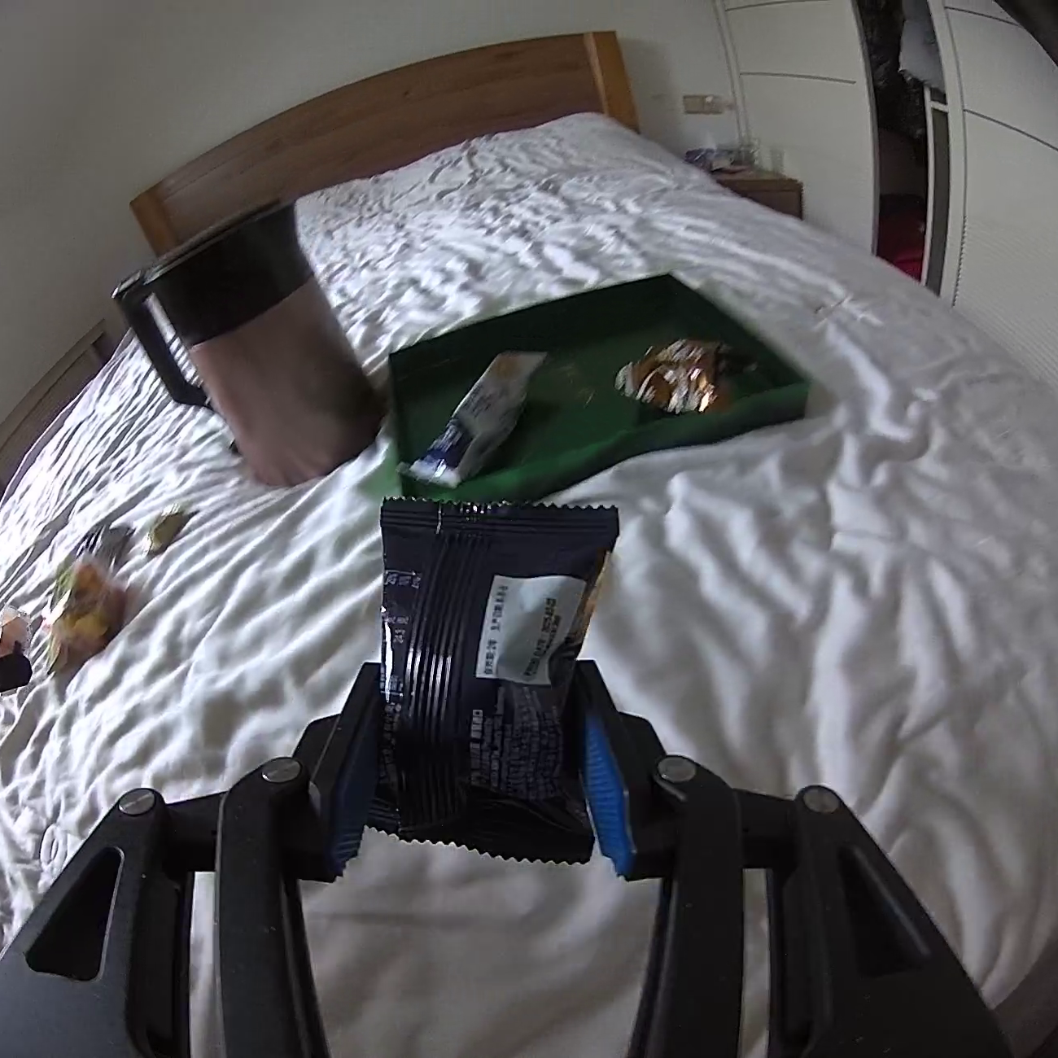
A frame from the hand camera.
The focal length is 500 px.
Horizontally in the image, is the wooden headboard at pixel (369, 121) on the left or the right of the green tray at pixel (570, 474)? left
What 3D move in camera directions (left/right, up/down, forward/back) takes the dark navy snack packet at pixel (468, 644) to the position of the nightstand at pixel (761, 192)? right 37.4 in, then up 47.0 in, then forward 41.5 in
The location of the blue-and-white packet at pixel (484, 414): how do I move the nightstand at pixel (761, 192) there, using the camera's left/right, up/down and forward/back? left 37.1 in, then down 42.7 in, then back 32.4 in
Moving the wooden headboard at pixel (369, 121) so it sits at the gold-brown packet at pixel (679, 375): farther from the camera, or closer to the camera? closer
